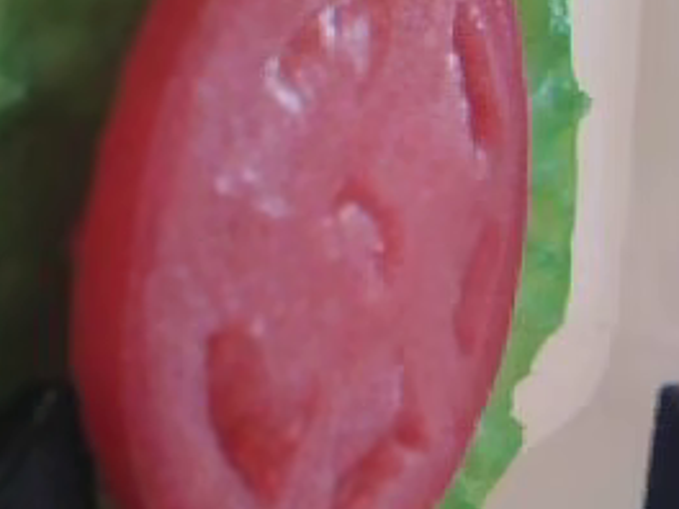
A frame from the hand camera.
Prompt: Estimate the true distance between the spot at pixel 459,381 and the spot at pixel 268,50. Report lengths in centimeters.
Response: Around 5.4 centimeters.

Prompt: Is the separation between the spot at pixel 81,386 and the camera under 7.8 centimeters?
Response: No.

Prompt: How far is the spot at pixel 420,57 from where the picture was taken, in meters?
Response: Around 0.131 meters.

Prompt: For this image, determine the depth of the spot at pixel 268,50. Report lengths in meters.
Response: Around 0.112 meters.

